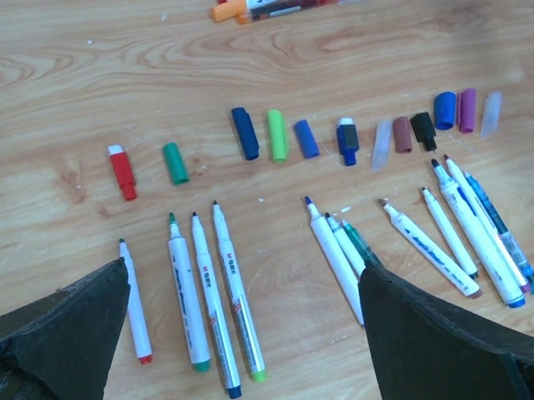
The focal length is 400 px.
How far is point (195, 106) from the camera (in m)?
0.316
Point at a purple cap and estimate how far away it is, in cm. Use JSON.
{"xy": [466, 98], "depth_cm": 36.0}
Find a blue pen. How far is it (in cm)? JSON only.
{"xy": [509, 243], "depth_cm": 33.4}
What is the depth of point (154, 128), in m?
0.305
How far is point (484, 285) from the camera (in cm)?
33.0
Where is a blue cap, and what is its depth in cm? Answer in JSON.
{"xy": [310, 149], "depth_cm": 31.8}
